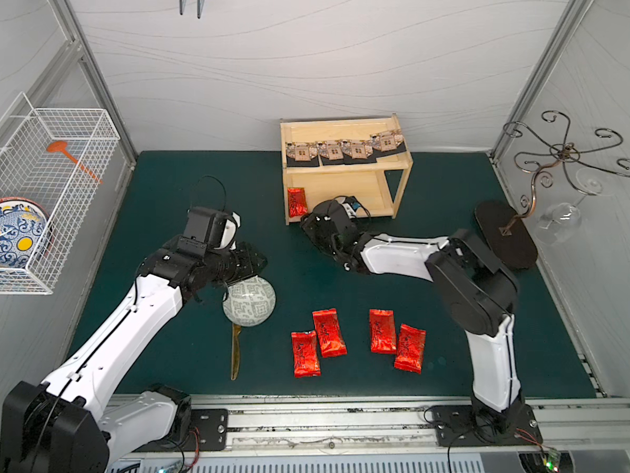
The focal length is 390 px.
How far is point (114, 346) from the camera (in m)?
0.457
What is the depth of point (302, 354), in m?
0.821
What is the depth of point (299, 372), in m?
0.804
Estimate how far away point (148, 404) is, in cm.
59.6
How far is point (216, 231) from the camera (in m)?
0.642
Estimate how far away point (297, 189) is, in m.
1.090
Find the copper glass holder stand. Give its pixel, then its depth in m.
(508, 231), 1.025 m
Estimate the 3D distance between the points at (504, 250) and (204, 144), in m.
0.931
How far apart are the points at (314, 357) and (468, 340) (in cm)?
33.7
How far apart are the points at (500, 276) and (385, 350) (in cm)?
37.3
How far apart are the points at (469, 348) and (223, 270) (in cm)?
42.9
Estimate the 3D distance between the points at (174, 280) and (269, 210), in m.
0.494
